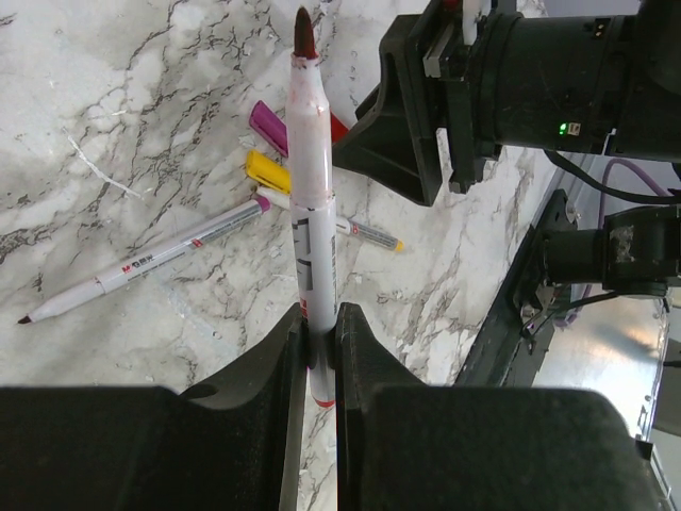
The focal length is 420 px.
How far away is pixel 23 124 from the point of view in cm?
17.8

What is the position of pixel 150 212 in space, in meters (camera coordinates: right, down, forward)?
(-0.099, -0.025, 0.212)

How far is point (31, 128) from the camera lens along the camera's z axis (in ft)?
0.590

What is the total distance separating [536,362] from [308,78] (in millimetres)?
492

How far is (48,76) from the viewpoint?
184 mm

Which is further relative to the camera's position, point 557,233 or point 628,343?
point 628,343

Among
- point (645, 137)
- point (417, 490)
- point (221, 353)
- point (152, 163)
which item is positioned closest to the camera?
point (417, 490)

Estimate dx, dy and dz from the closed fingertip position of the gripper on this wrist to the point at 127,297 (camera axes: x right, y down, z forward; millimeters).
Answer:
(-99, -1, 54)

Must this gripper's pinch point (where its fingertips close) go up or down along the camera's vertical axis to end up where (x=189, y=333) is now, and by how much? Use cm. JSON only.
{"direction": "down", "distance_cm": 2.0}

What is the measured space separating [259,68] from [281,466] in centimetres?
24.0

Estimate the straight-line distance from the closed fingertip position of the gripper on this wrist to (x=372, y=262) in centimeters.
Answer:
16.9

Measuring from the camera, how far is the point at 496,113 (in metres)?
0.187

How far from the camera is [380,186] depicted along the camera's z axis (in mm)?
323

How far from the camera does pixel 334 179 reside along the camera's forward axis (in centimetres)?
29.3

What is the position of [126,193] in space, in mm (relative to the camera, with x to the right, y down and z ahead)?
(-108, -33, 204)

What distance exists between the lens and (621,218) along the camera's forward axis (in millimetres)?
421

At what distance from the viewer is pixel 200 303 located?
0.227 meters

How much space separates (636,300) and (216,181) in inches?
31.73

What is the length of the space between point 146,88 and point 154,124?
0.018 meters

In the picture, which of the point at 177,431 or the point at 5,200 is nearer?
the point at 177,431

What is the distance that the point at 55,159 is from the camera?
18.5cm

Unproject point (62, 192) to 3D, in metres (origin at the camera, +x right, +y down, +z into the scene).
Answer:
(-0.128, -0.031, 0.187)

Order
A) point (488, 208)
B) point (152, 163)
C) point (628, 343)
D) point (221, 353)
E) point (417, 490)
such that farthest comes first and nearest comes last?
1. point (628, 343)
2. point (488, 208)
3. point (221, 353)
4. point (152, 163)
5. point (417, 490)

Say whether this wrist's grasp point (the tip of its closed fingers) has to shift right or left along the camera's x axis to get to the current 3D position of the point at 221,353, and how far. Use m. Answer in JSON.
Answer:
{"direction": "left", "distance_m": 0.062}

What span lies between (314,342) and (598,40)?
0.161m

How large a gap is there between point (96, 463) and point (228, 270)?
0.214m
